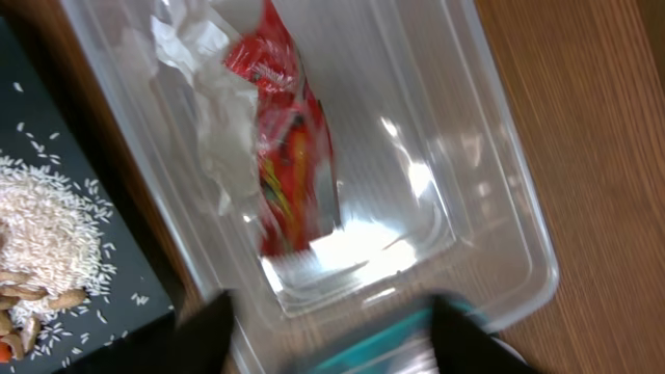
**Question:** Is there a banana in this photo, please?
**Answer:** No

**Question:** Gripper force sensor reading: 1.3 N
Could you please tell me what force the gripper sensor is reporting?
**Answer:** The gripper force sensor is reporting 1.3 N.

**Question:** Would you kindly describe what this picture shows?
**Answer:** A clear container holding a crumpled red wrapper and a piece of white tissue-like material sits on a wooden surface, beside a dark surface scattered with white rice-like grains and some nuts.

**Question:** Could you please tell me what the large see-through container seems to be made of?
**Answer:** Clear plastic

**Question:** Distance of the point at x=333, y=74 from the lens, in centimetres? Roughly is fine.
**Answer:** 27

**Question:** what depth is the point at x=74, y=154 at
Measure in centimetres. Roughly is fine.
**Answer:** 25

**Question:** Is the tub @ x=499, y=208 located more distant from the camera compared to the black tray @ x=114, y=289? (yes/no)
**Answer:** No.

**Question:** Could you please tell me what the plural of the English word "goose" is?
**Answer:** Geese

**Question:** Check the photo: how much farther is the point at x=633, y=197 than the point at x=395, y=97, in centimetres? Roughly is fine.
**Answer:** 4

